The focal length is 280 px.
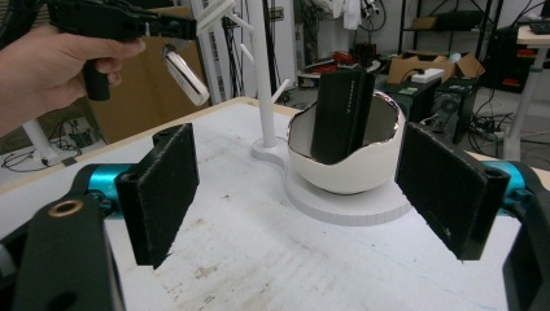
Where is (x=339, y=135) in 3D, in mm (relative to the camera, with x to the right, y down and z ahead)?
(70, -22, 303)

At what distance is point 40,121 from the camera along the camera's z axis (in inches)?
77.74

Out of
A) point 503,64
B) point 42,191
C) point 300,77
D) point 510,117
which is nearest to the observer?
point 42,191

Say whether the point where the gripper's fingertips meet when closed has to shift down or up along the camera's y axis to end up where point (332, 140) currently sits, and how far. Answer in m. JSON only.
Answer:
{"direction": "up", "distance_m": 0.025}

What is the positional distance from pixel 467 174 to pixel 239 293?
0.22 m

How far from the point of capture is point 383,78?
2869mm

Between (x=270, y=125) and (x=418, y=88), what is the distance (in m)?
1.33

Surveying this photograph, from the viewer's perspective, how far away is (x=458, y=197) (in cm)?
7.9

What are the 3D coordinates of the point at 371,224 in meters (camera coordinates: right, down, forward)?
(0.101, 0.072, 0.292)

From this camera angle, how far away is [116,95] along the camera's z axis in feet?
5.51

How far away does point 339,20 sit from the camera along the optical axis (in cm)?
281.3

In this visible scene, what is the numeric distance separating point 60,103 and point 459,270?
0.43 meters

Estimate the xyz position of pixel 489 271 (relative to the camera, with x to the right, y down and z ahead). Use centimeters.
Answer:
(18.0, 9.6, 23.3)

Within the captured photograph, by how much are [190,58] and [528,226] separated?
2.05m

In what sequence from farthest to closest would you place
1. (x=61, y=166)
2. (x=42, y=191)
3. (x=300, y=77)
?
(x=300, y=77) > (x=61, y=166) > (x=42, y=191)

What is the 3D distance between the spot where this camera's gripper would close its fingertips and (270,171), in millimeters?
297

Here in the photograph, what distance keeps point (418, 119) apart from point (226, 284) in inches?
60.75

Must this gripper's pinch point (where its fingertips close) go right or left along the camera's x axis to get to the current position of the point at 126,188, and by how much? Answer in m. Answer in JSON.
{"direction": "left", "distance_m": 0.045}

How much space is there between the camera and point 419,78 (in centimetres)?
154.4

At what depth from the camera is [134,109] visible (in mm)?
1763

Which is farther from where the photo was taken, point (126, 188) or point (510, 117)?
point (510, 117)

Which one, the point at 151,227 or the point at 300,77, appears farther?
the point at 300,77

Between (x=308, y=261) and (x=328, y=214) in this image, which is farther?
(x=328, y=214)

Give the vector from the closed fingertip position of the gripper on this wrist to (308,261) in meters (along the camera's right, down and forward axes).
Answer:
(0.023, 0.091, 0.152)

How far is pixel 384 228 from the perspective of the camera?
0.944 feet

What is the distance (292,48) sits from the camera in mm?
2321

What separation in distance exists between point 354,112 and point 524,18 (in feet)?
4.73
